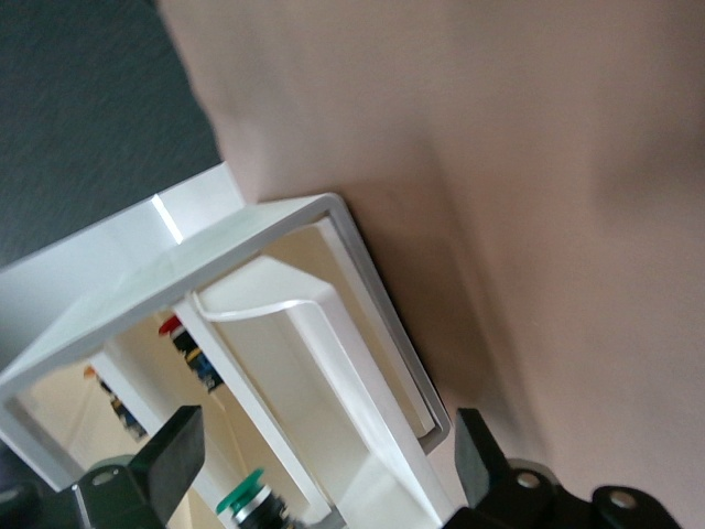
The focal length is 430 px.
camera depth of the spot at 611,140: 5.6 inches
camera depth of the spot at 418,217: 11.0 inches
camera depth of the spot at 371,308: 15.4 inches
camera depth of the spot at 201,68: 21.3 inches
